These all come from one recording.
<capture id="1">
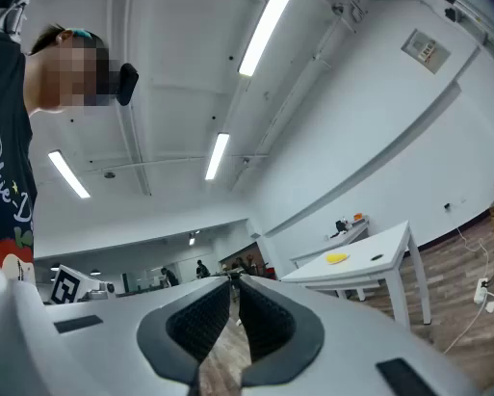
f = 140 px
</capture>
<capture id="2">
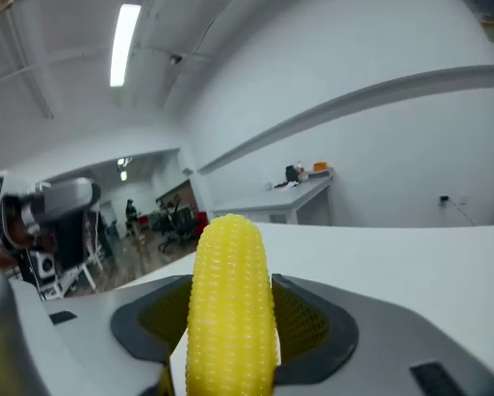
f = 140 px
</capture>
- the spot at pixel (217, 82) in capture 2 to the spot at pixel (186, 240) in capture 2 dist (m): 3.3
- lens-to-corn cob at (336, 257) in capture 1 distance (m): 0.8
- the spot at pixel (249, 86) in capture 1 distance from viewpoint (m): 2.1
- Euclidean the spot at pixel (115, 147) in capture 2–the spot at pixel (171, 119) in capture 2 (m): 1.4
